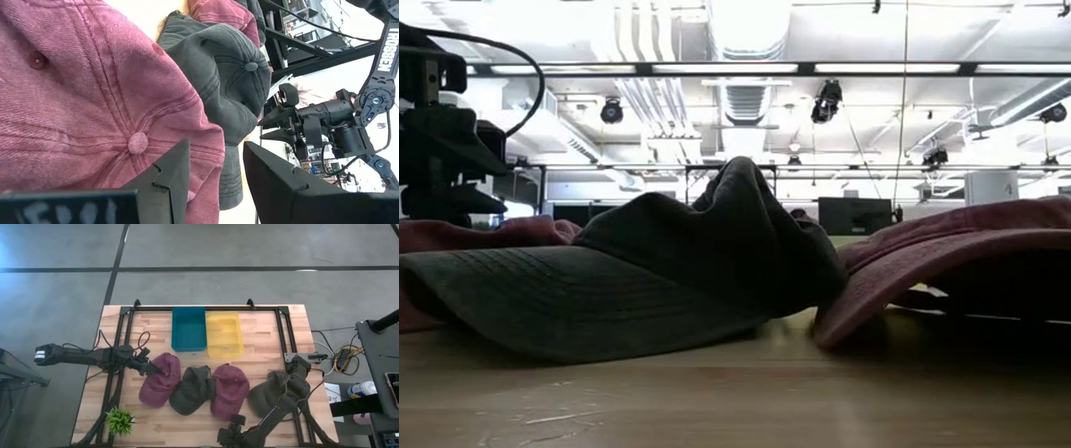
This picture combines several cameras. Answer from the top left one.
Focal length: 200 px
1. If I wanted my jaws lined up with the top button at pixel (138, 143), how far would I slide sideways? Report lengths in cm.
Left 5.3 cm
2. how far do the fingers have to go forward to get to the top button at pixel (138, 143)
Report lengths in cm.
Approx. 2.6 cm
